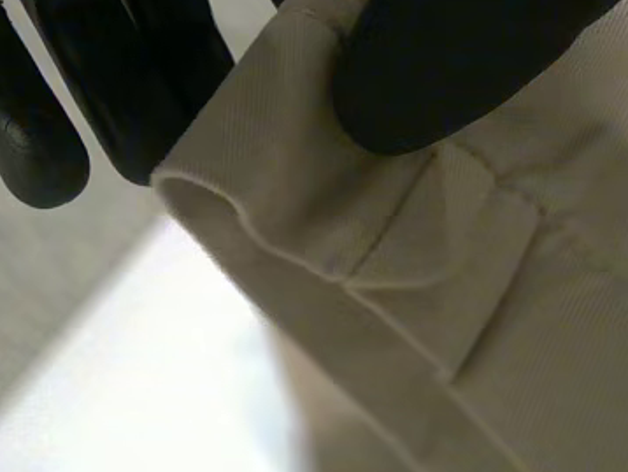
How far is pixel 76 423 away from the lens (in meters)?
0.43

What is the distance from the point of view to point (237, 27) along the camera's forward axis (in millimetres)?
603

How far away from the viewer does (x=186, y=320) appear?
16.82 inches

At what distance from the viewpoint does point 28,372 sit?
56.9 centimetres

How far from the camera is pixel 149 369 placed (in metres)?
0.41

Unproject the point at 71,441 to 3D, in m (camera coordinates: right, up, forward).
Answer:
(-0.151, -0.128, 0.419)

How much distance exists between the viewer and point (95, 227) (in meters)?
0.58

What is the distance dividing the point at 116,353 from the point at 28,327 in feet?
0.47

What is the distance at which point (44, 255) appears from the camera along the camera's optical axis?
560mm

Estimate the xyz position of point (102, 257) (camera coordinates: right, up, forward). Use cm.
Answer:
(-18.4, -1.9, 58.3)

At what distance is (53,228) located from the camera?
1.834 ft

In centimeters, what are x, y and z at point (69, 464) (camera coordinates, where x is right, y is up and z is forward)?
(-14.4, -13.4, 39.7)

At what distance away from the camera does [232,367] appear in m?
0.36
